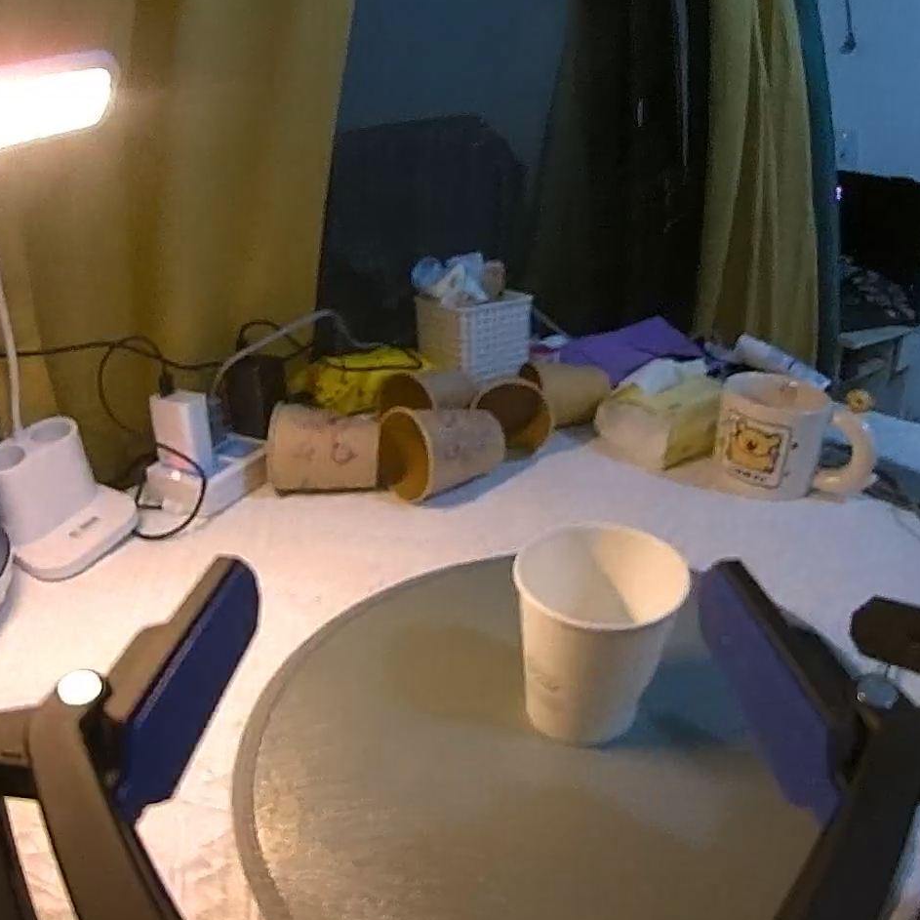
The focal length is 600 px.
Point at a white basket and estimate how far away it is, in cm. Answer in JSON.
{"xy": [485, 341], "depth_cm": 61.9}
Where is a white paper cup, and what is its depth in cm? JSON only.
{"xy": [604, 592], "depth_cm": 26.5}
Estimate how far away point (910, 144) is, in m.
1.557
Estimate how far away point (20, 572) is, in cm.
31.7
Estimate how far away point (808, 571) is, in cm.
35.4
